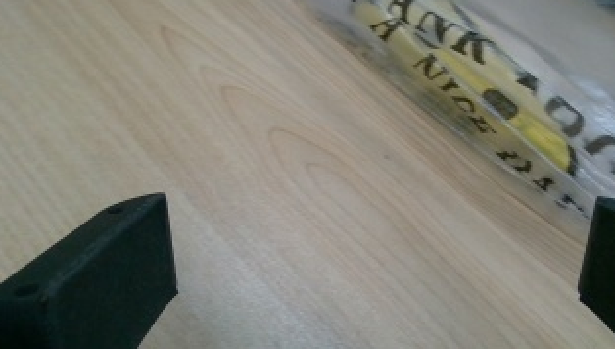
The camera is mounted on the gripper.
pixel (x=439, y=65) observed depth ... 187 mm.
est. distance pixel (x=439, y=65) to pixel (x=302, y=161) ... 78 mm.
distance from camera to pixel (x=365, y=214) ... 153 mm.
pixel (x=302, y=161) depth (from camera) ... 163 mm.
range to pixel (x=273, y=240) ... 136 mm.
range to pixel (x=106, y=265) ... 70 mm.
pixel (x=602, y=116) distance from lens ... 151 mm.
